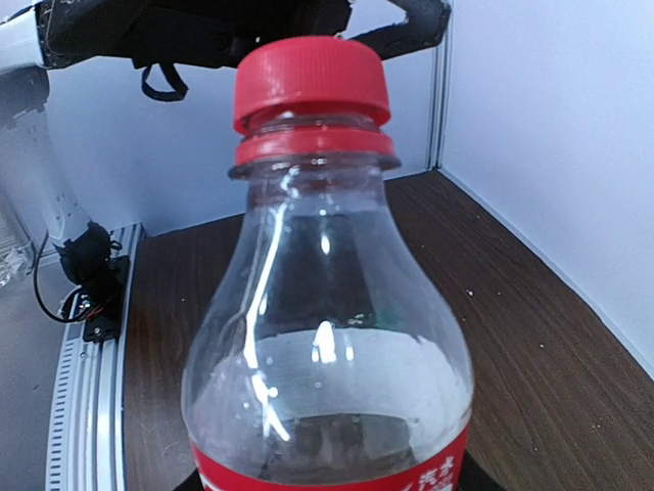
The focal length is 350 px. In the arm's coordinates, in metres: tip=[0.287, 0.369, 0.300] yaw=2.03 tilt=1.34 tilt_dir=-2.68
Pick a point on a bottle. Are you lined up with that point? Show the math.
Bottle: pixel (328, 373)
Where the gripper would land if lowered vertically: (337, 429)
Error right in the image: about 0.000 m
Error up in the image: about -0.009 m (measured in the arm's xy plane; from this camera angle, the point appears above the landing spot)
Image right, in the arm's axes = (cos(yaw), sin(yaw)) = (cos(2.03), sin(2.03)) = (-0.443, 0.896)
Image up, in the arm's axes = (-sin(yaw), cos(yaw)) = (-0.896, -0.443)
Move = error right * image right + error up * image up = 0.000 * (-0.443, 0.896) + (-0.009) * (-0.896, -0.443) = (0.008, 0.004) m
Goal = tip + move = (0.287, 0.369) + (0.008, 0.004) = (0.295, 0.373) m
Distance to move = sqrt(0.008^2 + 0.004^2) = 0.009 m
Lined up (within 0.02 m)? 0.009 < 0.02, so yes
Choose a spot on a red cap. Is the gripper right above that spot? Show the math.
Red cap: pixel (300, 76)
Where the gripper would land if lowered vertically: (337, 429)
Error right in the image: about -0.004 m
Error up in the image: about 0.020 m
Image right, in the arm's axes = (cos(yaw), sin(yaw)) = (cos(2.03), sin(2.03)) = (-0.443, 0.896)
Image up, in the arm's axes = (-sin(yaw), cos(yaw)) = (-0.896, -0.443)
Move = error right * image right + error up * image up = -0.004 * (-0.443, 0.896) + 0.020 * (-0.896, -0.443) = (-0.016, -0.012) m
Goal = tip + move = (0.287, 0.369) + (-0.016, -0.012) = (0.271, 0.357) m
Distance to move = sqrt((-0.016)^2 + (-0.012)^2) = 0.02000 m
Lined up (within 0.02 m)? 0.02000 >= 0.02, so no
